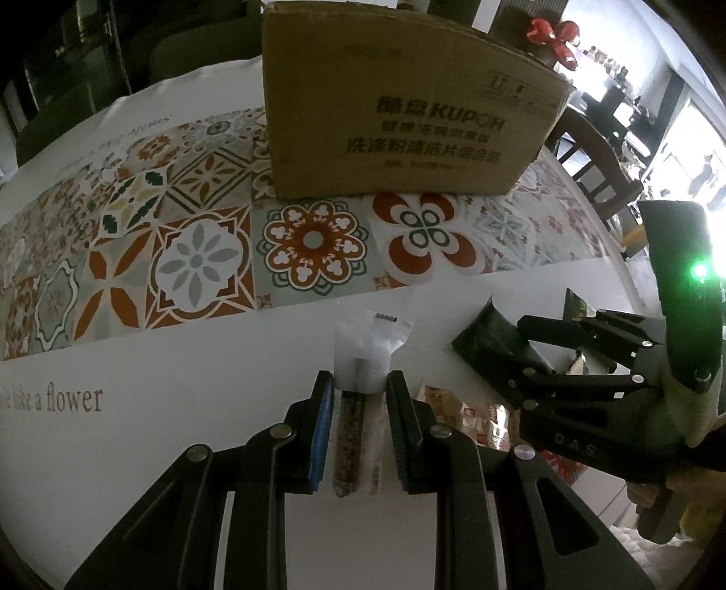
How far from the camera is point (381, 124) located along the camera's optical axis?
15.3cm

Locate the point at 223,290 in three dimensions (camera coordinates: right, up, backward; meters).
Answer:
(-0.093, 0.012, -0.174)

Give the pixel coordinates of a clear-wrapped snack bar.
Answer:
[359, 400]

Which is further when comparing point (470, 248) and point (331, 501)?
point (470, 248)

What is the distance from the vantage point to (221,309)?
16.9cm

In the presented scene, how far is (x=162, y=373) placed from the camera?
0.15 metres

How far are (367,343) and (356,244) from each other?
0.345 feet

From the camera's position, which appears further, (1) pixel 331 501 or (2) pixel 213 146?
(2) pixel 213 146

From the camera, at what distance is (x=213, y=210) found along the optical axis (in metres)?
0.20

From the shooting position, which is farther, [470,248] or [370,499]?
[470,248]

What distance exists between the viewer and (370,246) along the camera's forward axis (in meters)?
0.20

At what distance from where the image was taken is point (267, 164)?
22.8 centimetres

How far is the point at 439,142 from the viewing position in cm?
17.5

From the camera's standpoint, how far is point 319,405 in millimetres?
88

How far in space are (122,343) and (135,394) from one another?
1.58 inches

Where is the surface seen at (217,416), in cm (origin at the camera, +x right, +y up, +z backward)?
(-8.5, -6.5, -14.3)

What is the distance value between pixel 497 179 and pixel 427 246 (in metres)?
0.11

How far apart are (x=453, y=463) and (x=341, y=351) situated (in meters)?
0.07
